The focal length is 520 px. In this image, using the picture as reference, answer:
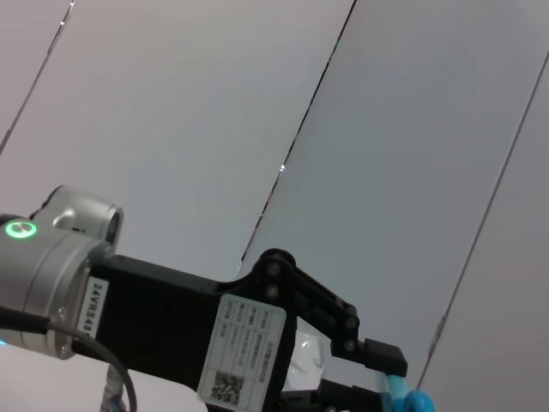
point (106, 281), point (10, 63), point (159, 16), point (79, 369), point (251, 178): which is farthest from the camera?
point (251, 178)

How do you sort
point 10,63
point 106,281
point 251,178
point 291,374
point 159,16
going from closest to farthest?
point 106,281 < point 291,374 < point 10,63 < point 159,16 < point 251,178

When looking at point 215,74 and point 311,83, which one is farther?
point 311,83

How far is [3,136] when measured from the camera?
2.153ft

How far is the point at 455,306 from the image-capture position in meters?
0.57

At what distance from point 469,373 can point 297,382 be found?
10.44 inches

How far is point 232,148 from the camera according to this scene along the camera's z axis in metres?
0.84

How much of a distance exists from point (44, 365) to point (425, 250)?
1.449 feet

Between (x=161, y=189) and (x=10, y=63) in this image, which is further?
(x=161, y=189)

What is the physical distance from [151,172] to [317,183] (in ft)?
0.84

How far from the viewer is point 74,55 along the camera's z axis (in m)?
0.68

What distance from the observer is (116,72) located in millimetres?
716

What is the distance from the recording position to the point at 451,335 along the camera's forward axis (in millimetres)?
565

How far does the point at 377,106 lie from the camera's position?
0.79m

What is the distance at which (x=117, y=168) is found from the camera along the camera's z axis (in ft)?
2.43

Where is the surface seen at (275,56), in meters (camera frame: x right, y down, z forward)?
(-0.007, -0.247, 0.850)

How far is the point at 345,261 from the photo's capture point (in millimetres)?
719

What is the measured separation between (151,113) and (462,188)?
43.9 centimetres

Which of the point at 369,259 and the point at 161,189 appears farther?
the point at 161,189

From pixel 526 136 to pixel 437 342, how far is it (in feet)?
0.82

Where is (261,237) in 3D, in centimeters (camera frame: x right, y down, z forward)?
(-3.3, 5.1, 88.1)

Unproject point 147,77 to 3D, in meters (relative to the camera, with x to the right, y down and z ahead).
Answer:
(-0.188, -0.184, 0.742)

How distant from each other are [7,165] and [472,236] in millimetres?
574
